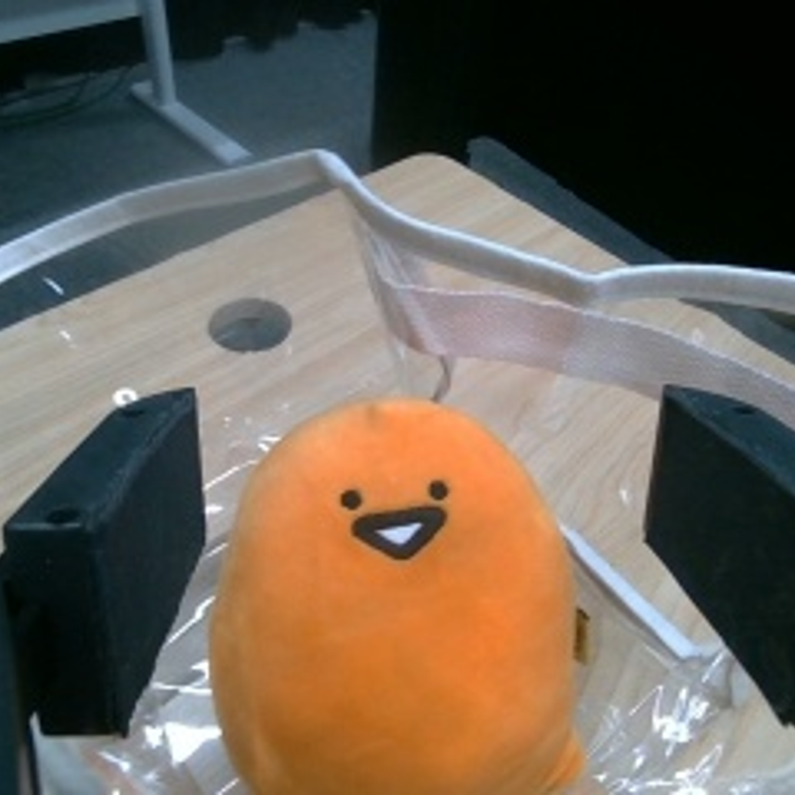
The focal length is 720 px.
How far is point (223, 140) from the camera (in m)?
1.718
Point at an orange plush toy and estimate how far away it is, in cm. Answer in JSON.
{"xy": [395, 664], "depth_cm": 20.4}
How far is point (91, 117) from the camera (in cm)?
181.0
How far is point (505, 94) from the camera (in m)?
1.353
